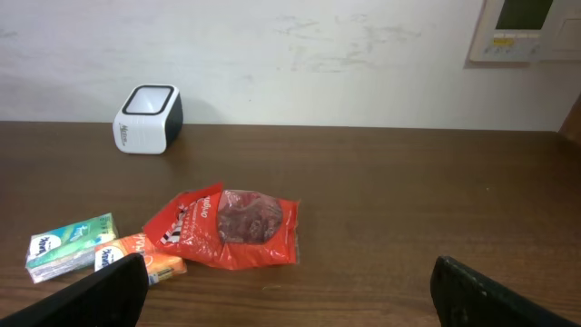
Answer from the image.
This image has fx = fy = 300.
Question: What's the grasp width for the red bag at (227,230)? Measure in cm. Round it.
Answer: 8 centimetres.

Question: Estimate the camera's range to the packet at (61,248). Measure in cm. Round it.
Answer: 29 centimetres.

